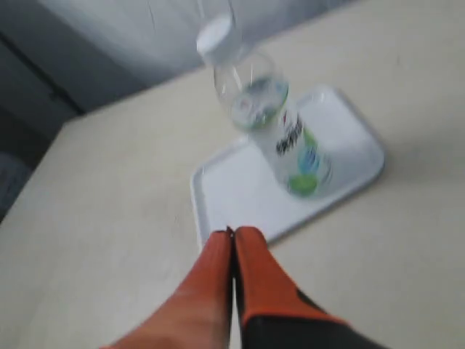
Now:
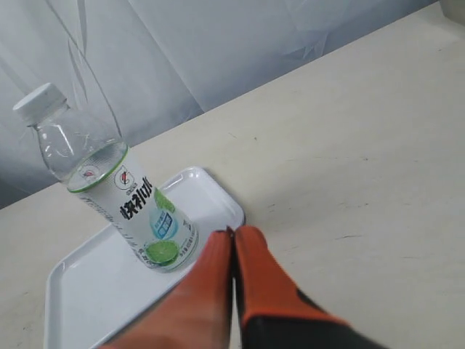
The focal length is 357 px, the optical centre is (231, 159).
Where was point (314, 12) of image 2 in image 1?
out of view
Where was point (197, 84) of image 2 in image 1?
out of view
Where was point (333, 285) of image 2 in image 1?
out of view
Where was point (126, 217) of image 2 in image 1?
[279, 155]
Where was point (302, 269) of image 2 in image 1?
[450, 227]
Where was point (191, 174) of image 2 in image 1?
[322, 96]
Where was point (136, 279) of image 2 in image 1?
[270, 196]
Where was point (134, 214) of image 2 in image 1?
[287, 151]
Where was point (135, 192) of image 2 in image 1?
[290, 130]
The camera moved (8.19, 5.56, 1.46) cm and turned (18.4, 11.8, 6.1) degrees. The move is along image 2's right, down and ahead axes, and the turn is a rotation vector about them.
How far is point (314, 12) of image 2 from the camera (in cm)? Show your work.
Same point in image 1: out of view, so can't triangulate
Depth by eye ≈ 65.7 cm
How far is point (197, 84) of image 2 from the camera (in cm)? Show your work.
Same point in image 1: out of view, so can't triangulate
Depth by eye ≈ 74.7 cm
